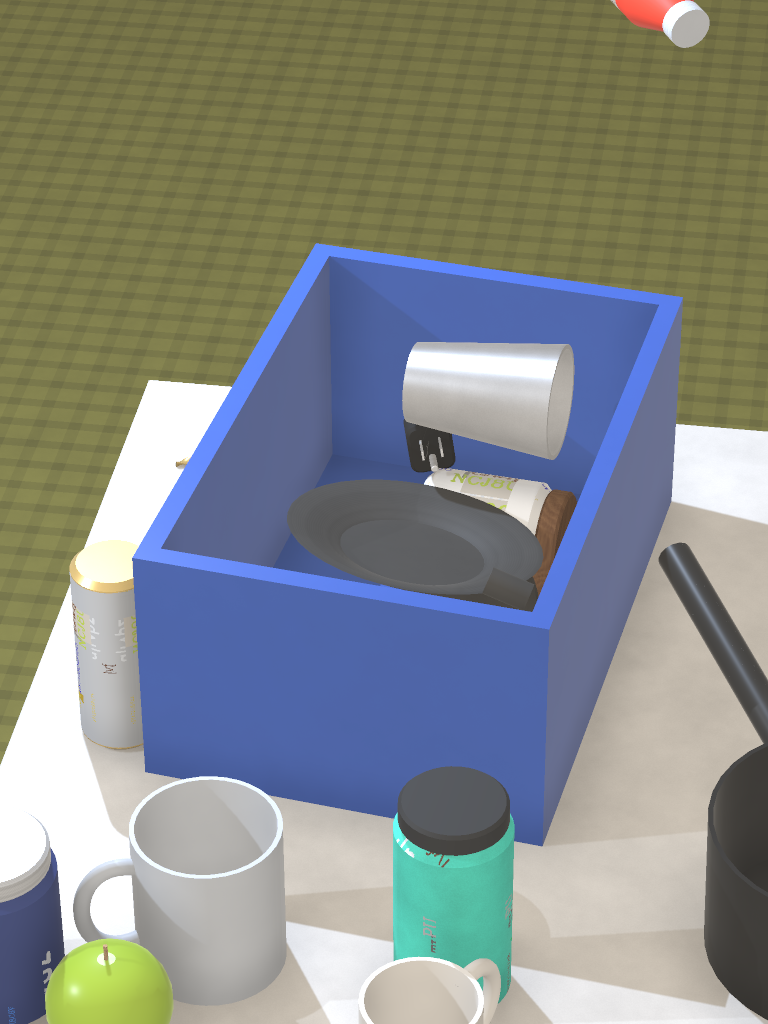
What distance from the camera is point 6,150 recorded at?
13.191 feet

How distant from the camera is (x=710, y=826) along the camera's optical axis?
6.294 feet

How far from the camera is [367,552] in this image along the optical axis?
6.935 feet

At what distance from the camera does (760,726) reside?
1998 millimetres

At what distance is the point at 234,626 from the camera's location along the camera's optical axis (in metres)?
2.015

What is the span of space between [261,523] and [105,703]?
0.197 m

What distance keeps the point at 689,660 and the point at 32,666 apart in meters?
1.149

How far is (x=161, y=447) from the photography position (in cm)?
240.0

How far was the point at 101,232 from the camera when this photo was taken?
3.864m

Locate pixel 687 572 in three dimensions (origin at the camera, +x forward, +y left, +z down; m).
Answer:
(2.074, -0.190, 0.038)

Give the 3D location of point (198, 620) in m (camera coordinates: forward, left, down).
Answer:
(2.020, 0.113, 0.066)

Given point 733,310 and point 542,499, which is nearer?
point 542,499

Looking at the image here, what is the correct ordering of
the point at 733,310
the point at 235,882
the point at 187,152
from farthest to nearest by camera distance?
the point at 187,152 → the point at 733,310 → the point at 235,882

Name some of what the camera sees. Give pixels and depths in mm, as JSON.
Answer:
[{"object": "cap", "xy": [508, 588], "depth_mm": 2046}, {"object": "mug", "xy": [203, 915], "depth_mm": 1894}]

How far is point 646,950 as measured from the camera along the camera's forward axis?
6.469 feet

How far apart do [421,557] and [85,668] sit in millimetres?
225

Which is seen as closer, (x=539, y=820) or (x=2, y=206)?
(x=539, y=820)

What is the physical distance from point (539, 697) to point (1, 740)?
1229 millimetres
